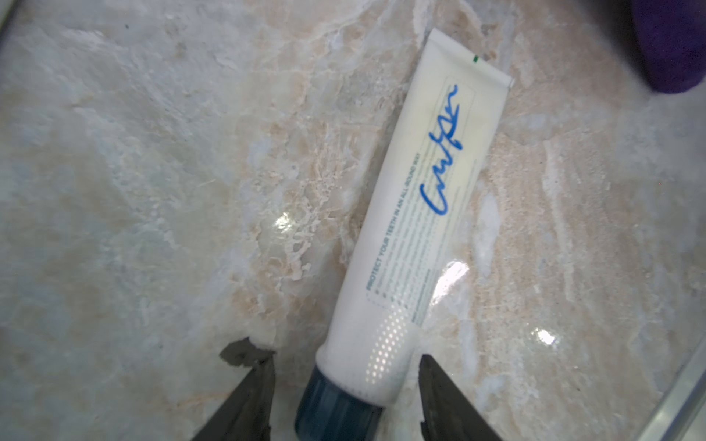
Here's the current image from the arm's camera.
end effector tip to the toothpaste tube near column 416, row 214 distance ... 2.3 inches.
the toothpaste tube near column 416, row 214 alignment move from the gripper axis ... Right: 1.0 inches; up: 1.8 inches.
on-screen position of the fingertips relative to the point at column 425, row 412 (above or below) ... Above.
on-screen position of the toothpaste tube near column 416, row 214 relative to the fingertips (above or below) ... Above.
